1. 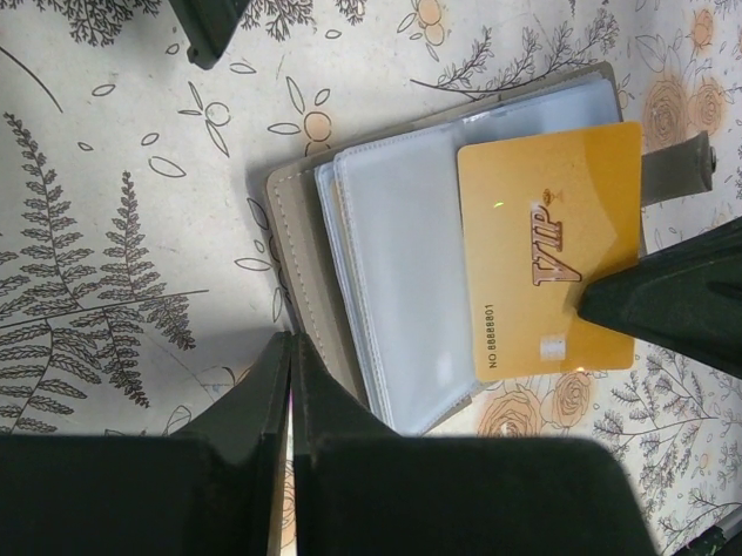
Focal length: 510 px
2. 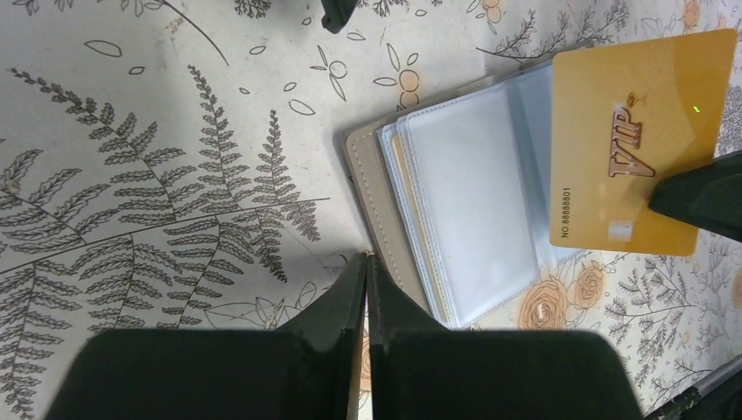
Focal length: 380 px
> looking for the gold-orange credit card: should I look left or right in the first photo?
right
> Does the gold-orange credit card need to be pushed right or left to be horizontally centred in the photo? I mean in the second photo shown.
left
